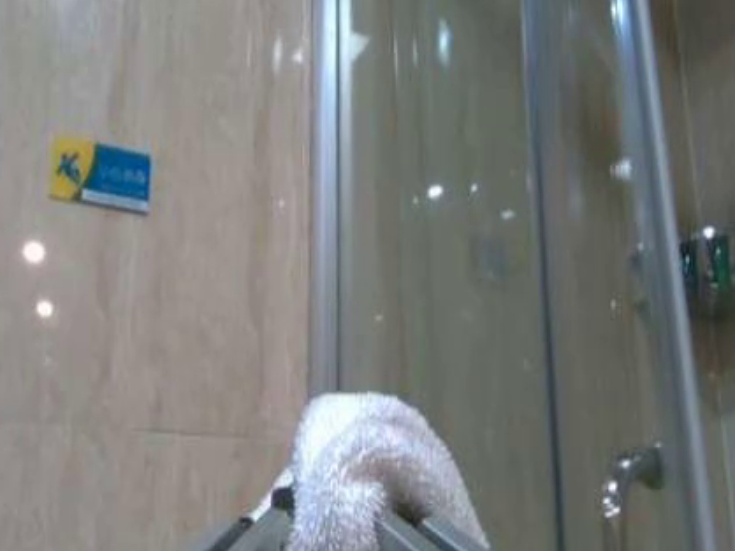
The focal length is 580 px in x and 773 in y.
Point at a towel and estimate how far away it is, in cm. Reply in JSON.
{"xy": [368, 456], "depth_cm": 18.1}
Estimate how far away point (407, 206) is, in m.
0.842
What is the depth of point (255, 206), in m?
0.803
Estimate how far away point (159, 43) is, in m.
0.790
